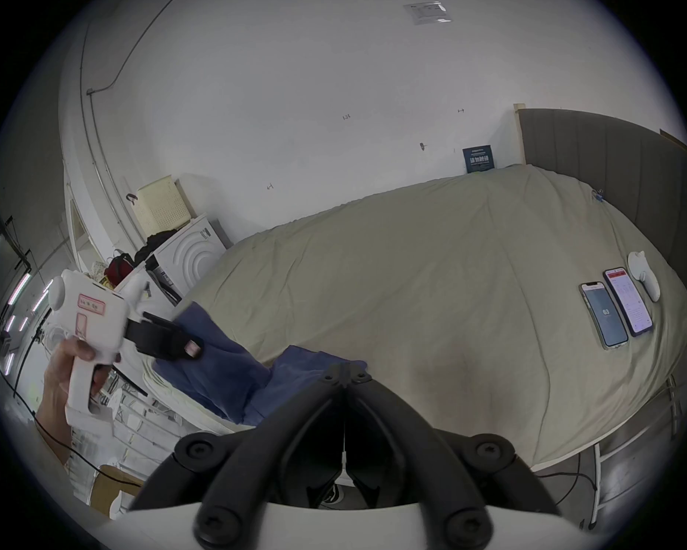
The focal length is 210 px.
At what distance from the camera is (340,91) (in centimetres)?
85.0

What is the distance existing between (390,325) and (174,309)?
123.1 cm

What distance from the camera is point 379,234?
26.26 inches

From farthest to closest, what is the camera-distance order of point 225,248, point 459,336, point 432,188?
point 225,248 → point 432,188 → point 459,336

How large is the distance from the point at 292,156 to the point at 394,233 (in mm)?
918

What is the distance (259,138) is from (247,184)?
13.89 inches

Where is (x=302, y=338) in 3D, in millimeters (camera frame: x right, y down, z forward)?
(-89, 135, 430)

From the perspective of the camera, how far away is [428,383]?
26.1 cm

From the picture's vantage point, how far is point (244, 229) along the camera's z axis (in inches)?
61.06

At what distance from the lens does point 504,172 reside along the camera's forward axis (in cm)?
71.9

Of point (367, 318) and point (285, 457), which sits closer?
point (285, 457)

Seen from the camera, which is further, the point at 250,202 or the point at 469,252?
the point at 250,202

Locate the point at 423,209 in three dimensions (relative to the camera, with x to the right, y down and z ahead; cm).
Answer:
(28.9, -23.8, 70.2)

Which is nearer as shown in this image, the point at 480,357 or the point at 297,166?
the point at 480,357

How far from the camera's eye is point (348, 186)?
1194 millimetres

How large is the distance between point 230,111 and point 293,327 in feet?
4.776

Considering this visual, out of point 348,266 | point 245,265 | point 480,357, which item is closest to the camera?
point 480,357

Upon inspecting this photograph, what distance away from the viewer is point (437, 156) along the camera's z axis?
0.967 m

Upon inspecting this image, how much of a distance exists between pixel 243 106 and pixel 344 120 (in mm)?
679

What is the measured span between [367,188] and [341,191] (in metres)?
0.161

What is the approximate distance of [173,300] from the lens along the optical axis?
1.076 metres

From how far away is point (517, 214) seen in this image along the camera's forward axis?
0.452 m

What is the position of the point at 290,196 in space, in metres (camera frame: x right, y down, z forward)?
(-0.355, -0.518, 1.309)
